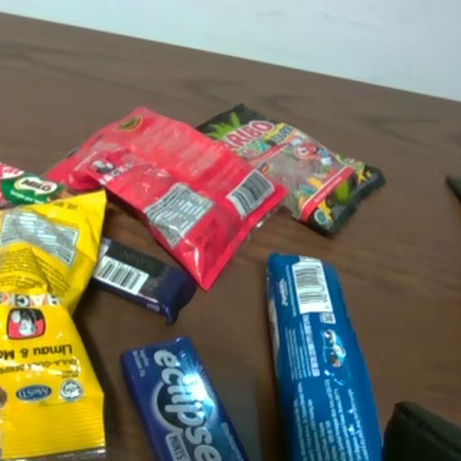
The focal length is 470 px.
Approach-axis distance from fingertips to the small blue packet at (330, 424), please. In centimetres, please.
Close to 8.4 cm.
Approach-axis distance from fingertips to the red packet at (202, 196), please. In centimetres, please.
Close to 22.8 cm.
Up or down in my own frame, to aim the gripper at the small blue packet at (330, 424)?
It's down.
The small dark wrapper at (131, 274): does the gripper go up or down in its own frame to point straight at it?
You'd move down.
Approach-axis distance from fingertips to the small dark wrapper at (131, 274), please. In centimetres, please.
Close to 17.7 cm.
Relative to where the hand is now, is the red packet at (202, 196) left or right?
From what I can see, right.
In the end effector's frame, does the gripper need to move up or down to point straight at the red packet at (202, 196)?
It's down in the gripper's frame.
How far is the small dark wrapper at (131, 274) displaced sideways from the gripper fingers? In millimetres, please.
About 20 mm to the left.
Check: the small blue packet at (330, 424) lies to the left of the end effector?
no
